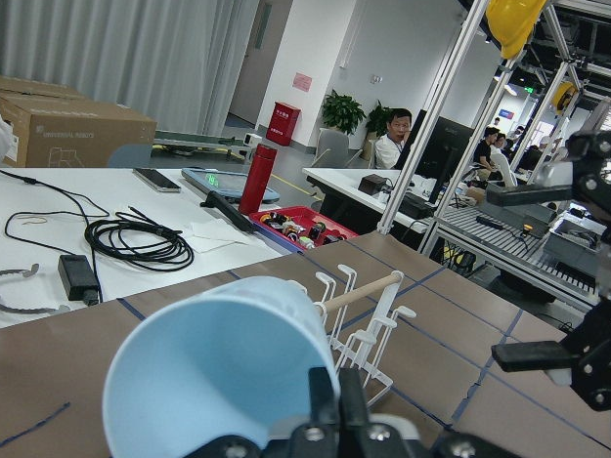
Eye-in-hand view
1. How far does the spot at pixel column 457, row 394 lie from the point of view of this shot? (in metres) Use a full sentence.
Looking through the camera, the spot at pixel column 457, row 394 is about 0.763m away.
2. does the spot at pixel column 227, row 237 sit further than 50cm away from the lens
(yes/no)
Yes.
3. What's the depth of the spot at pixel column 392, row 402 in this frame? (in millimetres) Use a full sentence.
From the viewpoint of this photo, the spot at pixel column 392, row 402 is 684mm away.
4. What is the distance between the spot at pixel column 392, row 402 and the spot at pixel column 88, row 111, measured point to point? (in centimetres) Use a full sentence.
The 3D distance between the spot at pixel column 392, row 402 and the spot at pixel column 88, row 111 comes to 282.3cm.
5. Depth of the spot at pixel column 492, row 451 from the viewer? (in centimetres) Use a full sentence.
The range from the camera to the spot at pixel column 492, row 451 is 10.4cm.
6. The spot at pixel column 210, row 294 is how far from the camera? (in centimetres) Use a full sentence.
From where the picture was taken, the spot at pixel column 210, row 294 is about 16.6cm away.
